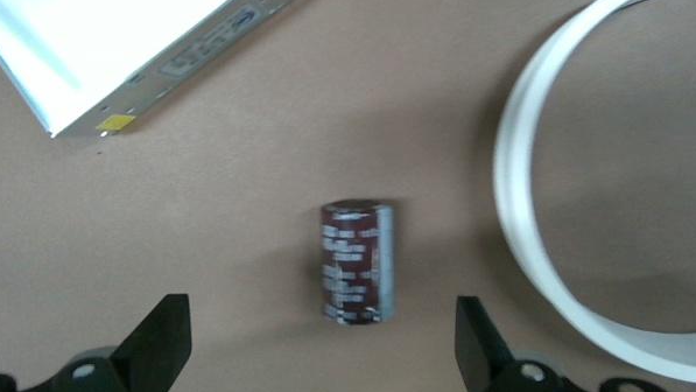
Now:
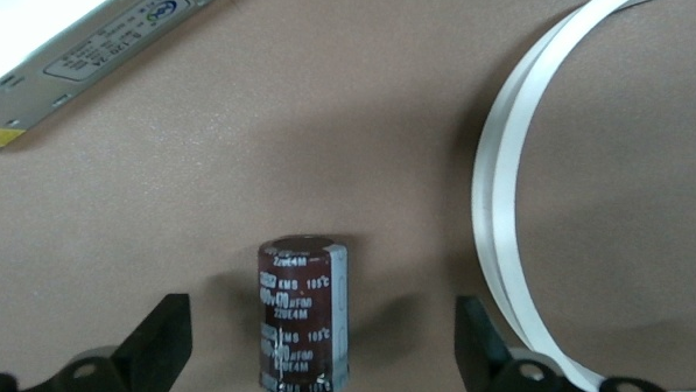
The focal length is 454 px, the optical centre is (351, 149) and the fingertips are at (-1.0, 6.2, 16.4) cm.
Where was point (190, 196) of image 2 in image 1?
[263, 168]
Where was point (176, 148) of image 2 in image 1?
[252, 129]
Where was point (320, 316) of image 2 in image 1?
[371, 259]
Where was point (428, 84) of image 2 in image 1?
[458, 74]
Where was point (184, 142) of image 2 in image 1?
[259, 125]
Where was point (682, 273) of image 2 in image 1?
[680, 234]
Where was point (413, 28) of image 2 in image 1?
[445, 27]
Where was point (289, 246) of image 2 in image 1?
[345, 205]
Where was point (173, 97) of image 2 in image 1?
[249, 88]
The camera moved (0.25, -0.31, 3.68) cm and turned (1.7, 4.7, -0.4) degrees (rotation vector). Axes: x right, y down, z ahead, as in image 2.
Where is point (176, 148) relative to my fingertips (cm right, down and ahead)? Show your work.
In image 1: (252, 129)
Lens distortion: small
With the camera's turn undone = (252, 129) rotated by (-1.7, -4.7, 0.4) degrees = (212, 141)
Shift in x = 212 - 176 = 36 px
Pixels from centre = 212 - 351 = -139 px
Depth = (focal length × move right - pixels from centre × move ahead) / shift = (454 × 0.25 - (-139) × 3.68) / 36 = (113.5 - (-511.52)) / 36 = 625.02 / 36 = 17.4 cm
Right of the camera = (x - centre x) × depth / focal length = (176 - 351) × 17.4 / 454 = -6.7 cm
Down from the camera = (y - centre y) × depth / focal length = (148 - 149) × 17.4 / 454 = 0.0 cm
From the fingertips = (right, down, depth) - fingertips = (-6.7, 0.0, 17.4) - (-1.0, 6.2, 16.4) = (-5.7, -6.2, 1.0) cm
Between the fingers? no
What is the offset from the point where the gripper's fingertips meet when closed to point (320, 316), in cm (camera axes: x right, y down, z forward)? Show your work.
In image 1: (371, 259)
Lens distortion: small
With the camera's turn undone = (371, 259) rotated by (-1.7, -4.7, 0.4) degrees = (333, 273)
Shift in y = 273 - 316 = -43 px
Pixels from centre = 273 - 149 = 124 px
Depth = (focal length × move down - pixels from centre × move ahead) / shift = (454 × (-0.31) - 124 × 3.68) / (-43) = (-140.74 - 456.32) / (-43) = -597.06 / (-43) = 13.9 cm
Right of the camera = (x - centre x) × depth / focal length = (320 - 351) × 13.9 / 454 = -0.9 cm
Down from the camera = (y - centre y) × depth / focal length = (316 - 149) × 13.9 / 454 = 5.1 cm
From the fingertips = (right, down, depth) - fingertips = (-0.9, 5.1, 13.9) - (-1.0, 6.2, 16.4) = (0.1, -1.1, -2.5) cm
Between the fingers? maybe
